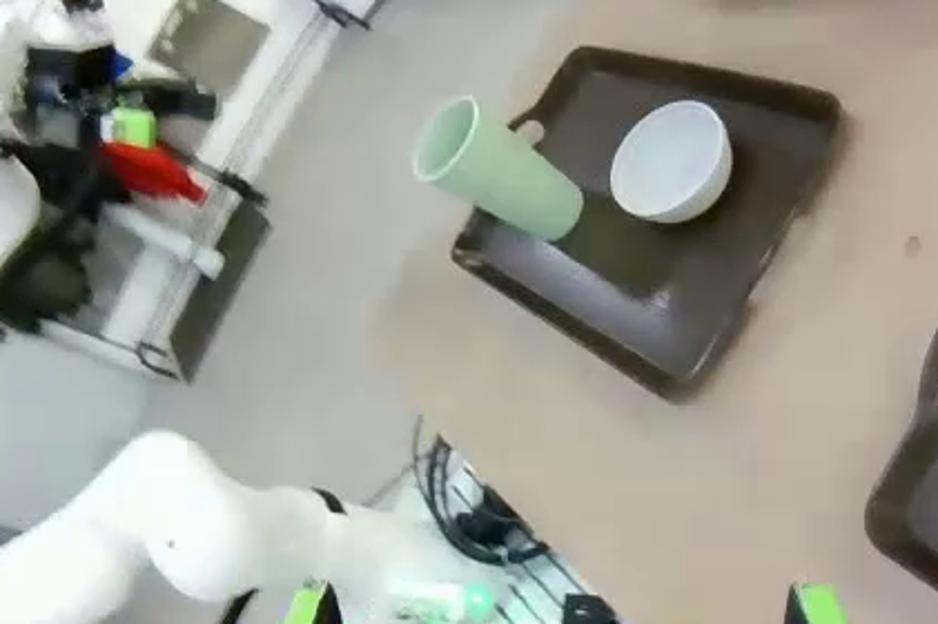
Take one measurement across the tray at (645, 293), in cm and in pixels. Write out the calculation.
Real size ~ 28.6 cm
Opposite edges: (564, 331), (714, 70)
Apparent size = sqrt((714 - 564)**2 + (331 - 70)**2) = 301 px
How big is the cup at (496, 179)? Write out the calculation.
Real size ~ 17.2 cm
Opposite edges: (426, 123), (564, 233)
Apparent size = sqrt((564 - 426)**2 + (233 - 123)**2) = 176 px
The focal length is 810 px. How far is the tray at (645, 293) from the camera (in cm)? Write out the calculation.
Depth = focal length * real size / apparent size = 810 * 28.6 / 301 = 77.0 cm
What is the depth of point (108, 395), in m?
3.760
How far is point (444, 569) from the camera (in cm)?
91.9
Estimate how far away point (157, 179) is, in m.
3.415
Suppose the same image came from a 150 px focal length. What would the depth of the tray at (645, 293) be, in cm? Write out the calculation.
Depth = focal length * real size / apparent size = 150 * 28.6 / 301 = 14.3 cm
